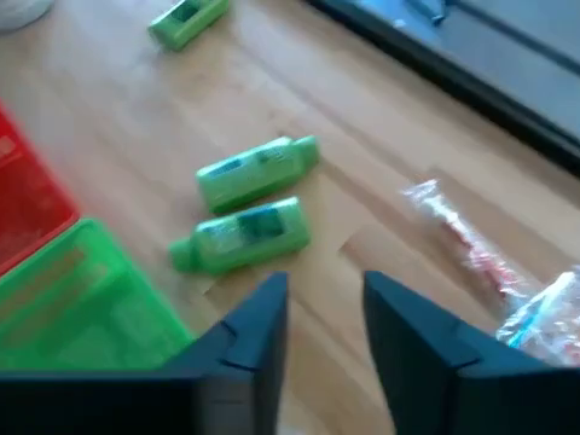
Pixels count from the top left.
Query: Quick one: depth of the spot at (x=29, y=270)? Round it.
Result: 23 centimeters
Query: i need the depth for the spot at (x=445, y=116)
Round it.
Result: 34 centimeters
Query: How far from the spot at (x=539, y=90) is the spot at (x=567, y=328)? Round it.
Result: 151 centimeters
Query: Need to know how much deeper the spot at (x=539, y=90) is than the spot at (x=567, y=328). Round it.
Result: 119 centimeters
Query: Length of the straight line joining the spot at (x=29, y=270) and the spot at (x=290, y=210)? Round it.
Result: 17 centimeters
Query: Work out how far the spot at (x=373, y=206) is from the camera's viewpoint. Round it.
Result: 31 centimeters
